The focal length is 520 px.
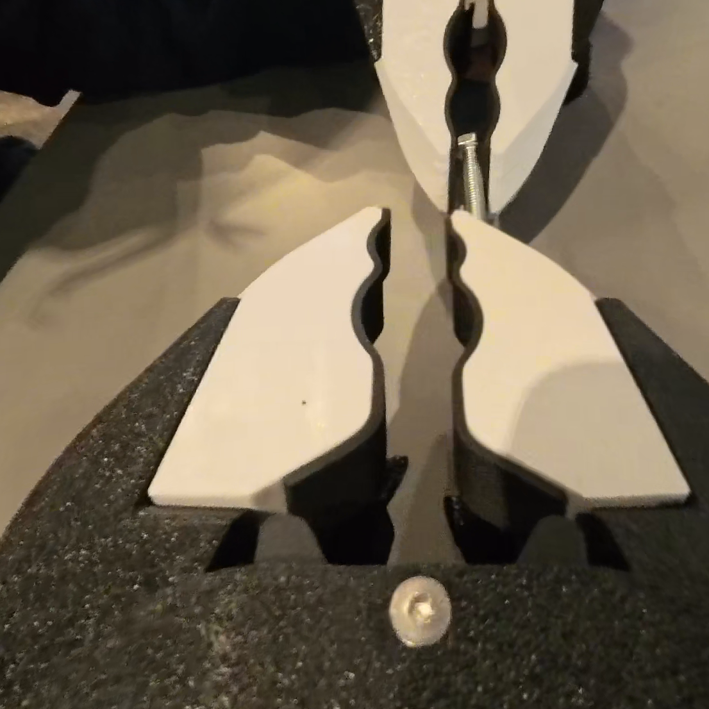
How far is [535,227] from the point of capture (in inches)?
7.47

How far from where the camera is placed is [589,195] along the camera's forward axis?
0.190 meters

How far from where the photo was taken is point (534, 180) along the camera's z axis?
0.200m

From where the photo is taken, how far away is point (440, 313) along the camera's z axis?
184 mm

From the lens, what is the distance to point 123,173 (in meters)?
0.267

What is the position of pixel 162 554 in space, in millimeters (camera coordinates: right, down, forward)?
(-20, 20, 65)

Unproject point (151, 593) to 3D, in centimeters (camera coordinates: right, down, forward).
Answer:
(-2.0, 2.3, 6.3)

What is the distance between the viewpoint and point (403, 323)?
0.610 ft

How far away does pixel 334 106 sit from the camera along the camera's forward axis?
0.255m

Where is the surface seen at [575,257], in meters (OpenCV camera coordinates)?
(0.083, -0.037, 0.179)

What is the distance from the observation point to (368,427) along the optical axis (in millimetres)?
74

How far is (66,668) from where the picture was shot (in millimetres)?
56
